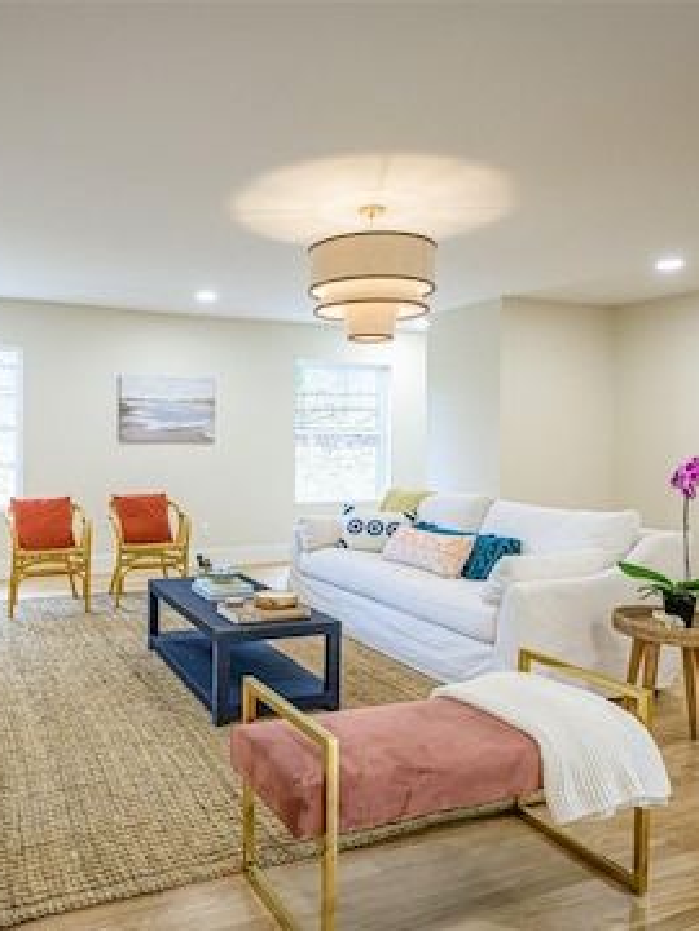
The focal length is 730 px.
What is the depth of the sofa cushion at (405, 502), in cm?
525.2
